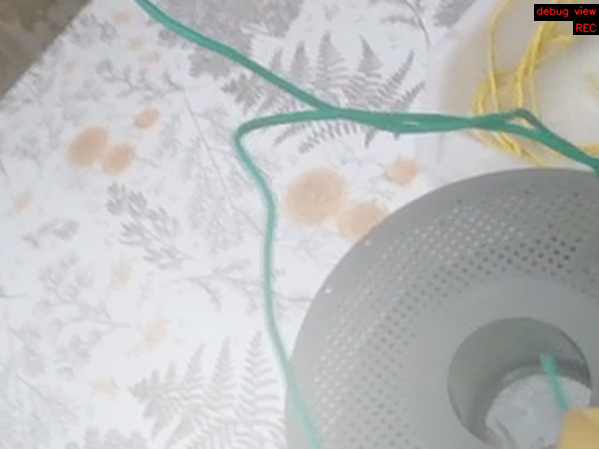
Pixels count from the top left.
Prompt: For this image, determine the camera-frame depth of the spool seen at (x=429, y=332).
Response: 37.0 cm

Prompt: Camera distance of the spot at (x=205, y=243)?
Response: 53.7 cm

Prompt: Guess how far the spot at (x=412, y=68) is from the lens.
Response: 54.2 cm

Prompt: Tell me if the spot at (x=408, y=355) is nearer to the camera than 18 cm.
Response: No

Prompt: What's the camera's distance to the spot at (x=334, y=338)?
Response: 38.6 cm

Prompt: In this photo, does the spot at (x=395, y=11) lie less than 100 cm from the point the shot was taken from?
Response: Yes

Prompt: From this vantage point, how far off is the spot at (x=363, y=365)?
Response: 37.4 cm

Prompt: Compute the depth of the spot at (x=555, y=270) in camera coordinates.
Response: 36.0 cm

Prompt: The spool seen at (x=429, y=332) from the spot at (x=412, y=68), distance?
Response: 22.7 cm

